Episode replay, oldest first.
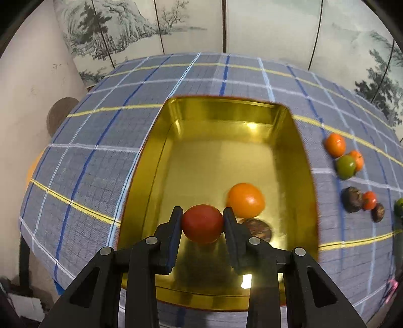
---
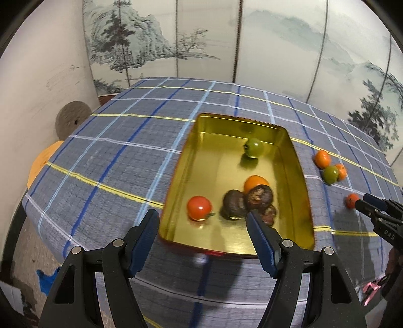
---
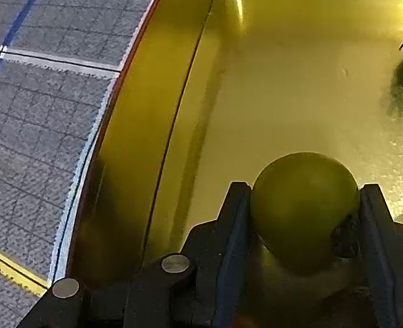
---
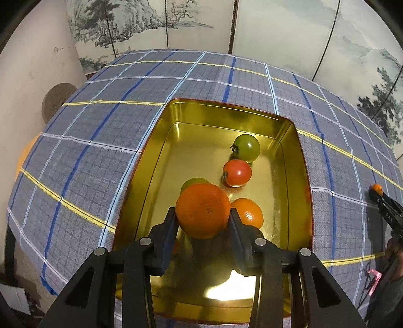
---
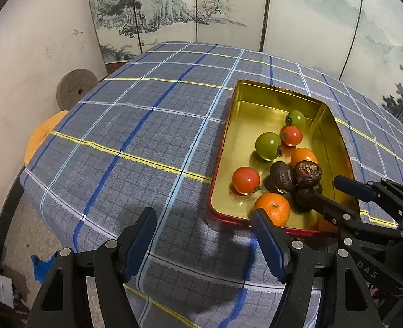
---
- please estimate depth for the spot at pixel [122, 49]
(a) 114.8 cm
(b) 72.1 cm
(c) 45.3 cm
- (a) 114.8 cm
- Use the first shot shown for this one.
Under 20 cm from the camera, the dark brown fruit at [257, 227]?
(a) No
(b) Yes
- (b) Yes
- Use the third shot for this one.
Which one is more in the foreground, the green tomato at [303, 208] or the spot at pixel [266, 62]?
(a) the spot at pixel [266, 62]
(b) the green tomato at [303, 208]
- (b) the green tomato at [303, 208]
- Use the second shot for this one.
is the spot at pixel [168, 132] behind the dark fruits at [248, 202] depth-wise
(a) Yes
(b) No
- (a) Yes
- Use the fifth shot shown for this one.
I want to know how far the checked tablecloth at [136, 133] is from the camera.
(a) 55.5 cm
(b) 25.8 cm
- (b) 25.8 cm
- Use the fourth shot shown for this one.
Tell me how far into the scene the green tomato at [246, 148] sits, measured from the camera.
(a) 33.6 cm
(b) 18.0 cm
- (b) 18.0 cm
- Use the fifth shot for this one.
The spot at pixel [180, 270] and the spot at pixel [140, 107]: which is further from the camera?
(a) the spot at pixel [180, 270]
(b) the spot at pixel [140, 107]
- (b) the spot at pixel [140, 107]
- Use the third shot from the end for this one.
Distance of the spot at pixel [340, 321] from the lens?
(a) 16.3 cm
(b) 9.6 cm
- (b) 9.6 cm
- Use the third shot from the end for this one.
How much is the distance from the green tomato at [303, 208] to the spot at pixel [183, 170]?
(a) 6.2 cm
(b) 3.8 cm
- (a) 6.2 cm
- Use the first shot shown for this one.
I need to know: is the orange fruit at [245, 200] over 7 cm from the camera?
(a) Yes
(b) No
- (a) Yes
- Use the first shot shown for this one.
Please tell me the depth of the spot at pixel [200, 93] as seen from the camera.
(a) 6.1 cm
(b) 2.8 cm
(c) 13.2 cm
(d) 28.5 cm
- (d) 28.5 cm
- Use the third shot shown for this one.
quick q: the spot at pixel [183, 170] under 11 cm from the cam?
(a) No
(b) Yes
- (a) No
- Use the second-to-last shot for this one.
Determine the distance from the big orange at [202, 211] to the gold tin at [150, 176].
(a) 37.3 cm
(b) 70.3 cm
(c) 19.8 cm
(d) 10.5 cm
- (d) 10.5 cm
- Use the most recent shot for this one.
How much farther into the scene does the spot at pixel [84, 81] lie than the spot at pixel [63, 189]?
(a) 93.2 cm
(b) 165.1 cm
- (a) 93.2 cm
